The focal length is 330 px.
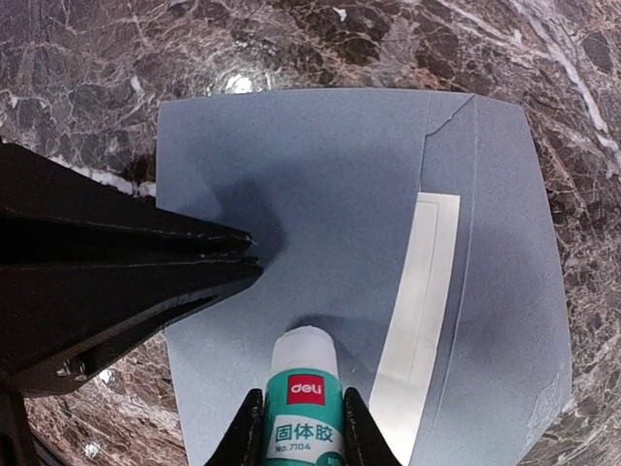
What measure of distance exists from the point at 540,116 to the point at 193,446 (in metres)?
0.201

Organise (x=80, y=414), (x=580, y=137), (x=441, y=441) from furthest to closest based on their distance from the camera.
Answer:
(x=80, y=414)
(x=441, y=441)
(x=580, y=137)

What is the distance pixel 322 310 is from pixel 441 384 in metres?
0.054

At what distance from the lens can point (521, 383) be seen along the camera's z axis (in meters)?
0.103

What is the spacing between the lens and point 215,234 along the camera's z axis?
9.1cm

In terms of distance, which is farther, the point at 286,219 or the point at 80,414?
the point at 80,414

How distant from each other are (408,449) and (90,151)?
18.3 cm

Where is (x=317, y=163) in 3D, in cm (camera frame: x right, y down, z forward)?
(0.5, -2.2, 10.4)

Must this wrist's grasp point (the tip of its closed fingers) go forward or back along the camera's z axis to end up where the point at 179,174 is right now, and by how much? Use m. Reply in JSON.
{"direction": "forward", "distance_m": 0.019}

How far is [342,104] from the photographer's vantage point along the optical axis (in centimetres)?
10.0

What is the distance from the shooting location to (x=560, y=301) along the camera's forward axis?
0.315ft

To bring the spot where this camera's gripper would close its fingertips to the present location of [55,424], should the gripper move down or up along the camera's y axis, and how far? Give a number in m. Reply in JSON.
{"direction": "down", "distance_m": 0.078}

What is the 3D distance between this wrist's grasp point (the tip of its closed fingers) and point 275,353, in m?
0.018

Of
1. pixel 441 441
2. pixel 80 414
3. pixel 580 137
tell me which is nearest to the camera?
pixel 580 137

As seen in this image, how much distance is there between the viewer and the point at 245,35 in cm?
10.1

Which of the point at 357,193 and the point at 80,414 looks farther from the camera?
the point at 80,414

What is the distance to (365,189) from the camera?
0.103m

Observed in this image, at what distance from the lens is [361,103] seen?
9.9 cm

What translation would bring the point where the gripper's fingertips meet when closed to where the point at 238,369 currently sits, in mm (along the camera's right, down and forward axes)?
(-25, 1, 27)

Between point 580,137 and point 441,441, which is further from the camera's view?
point 441,441

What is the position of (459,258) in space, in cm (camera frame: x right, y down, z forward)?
(5.2, 0.8, 10.1)

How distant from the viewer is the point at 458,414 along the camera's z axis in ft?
0.356

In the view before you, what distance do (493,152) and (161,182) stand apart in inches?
4.57

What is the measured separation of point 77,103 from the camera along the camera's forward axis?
0.117 meters

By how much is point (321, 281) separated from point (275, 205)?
0.096ft

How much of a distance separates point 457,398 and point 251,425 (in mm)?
83

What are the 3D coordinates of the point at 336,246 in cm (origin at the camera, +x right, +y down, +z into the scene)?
(1.1, 0.4, 10.7)
